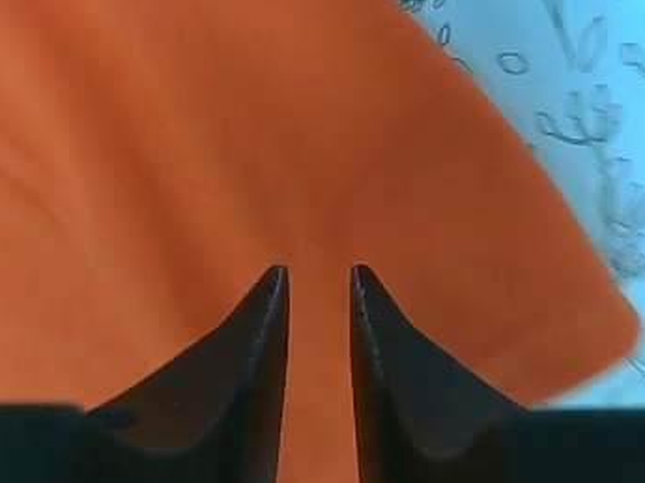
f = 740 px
Prompt: What's the depth of the surface at column 328, row 68 in this frame? Report lengths in inches. No need to be exact.
Response: roughly 6 inches

Prompt: Depth estimate for the surface at column 399, row 109, please. Report lengths in inches. No need to be exact.
Response: roughly 6 inches

Prompt: Is the surface at column 563, row 457 located more distant from the camera compared to the surface at column 165, row 199?
Response: no

Prompt: How far back from the lens is the surface at column 378, row 128? Report lengths in inches. No need to be exact.
Response: roughly 7 inches

